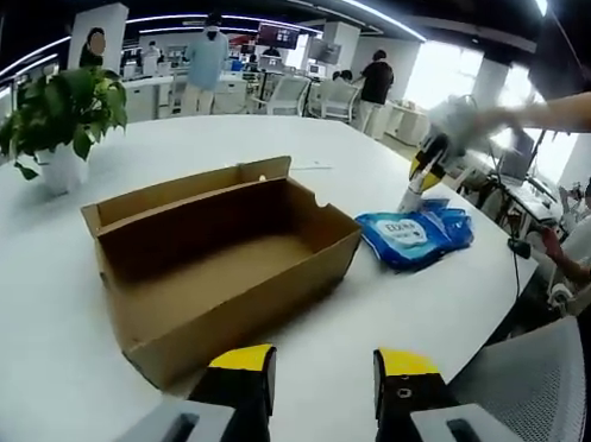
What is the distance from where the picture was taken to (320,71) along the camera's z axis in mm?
3275

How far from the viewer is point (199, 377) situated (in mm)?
206

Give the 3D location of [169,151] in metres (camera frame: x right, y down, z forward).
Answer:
(-0.364, -0.199, 0.635)

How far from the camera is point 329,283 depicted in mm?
327

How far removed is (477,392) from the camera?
0.183 metres

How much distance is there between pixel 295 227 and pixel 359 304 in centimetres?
15.5

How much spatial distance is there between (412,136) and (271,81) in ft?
8.680

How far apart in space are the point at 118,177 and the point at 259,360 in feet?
1.976

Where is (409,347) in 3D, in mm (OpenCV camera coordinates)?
(141, 161, 264)

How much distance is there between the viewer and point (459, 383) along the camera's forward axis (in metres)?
0.229

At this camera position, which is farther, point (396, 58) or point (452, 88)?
point (396, 58)

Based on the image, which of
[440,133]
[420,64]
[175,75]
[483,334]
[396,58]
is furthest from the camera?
[396,58]

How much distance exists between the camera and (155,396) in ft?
0.573

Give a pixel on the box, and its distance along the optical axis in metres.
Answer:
(218, 264), 0.334 metres

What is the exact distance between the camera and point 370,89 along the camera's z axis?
297.2 cm

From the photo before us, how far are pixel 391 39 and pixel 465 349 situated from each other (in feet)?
20.073

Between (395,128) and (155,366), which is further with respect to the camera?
(395,128)

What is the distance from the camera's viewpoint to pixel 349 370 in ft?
0.775
